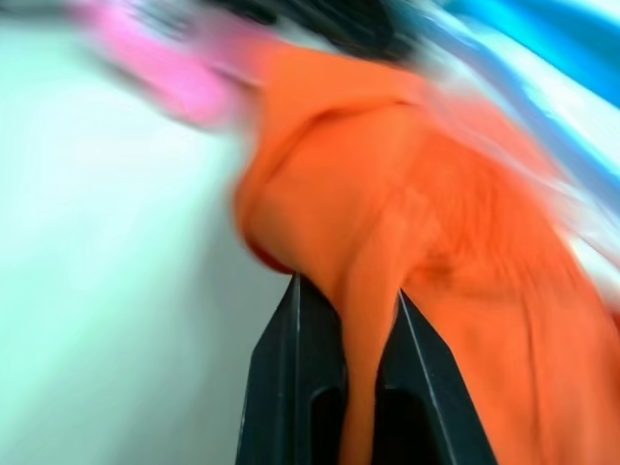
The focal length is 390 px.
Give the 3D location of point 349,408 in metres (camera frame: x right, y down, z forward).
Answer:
(0.006, 0.028, 0.062)

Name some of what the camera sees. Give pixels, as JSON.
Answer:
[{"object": "cloth", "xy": [426, 221]}]

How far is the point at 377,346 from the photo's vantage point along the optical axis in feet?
0.210

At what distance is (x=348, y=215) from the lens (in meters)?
0.083

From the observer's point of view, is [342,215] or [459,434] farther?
[342,215]

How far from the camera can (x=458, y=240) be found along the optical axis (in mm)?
116

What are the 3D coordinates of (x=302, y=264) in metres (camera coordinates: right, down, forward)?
(-0.001, 0.006, 0.076)

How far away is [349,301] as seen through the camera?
0.227 feet

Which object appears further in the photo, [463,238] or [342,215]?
[463,238]

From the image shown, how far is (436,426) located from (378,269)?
0.027 m

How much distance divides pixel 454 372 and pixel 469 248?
0.200 ft

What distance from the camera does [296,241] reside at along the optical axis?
80 mm

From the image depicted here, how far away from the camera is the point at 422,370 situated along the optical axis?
0.202ft

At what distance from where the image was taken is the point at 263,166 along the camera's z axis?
99 millimetres

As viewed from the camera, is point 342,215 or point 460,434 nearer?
point 460,434

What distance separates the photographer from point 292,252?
0.079 m

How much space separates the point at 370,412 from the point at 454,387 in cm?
1.4

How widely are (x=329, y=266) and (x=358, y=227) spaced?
0.011 metres
